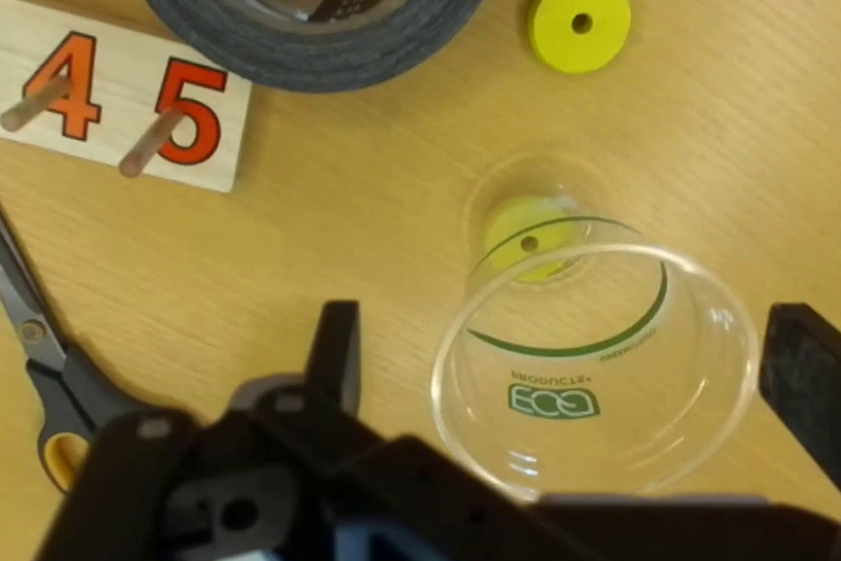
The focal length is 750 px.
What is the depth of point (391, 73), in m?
0.239
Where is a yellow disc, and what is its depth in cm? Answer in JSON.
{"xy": [581, 7], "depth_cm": 26.8}
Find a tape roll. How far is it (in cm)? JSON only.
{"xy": [307, 43], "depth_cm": 23.5}
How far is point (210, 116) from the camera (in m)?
0.282
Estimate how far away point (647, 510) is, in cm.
9.5
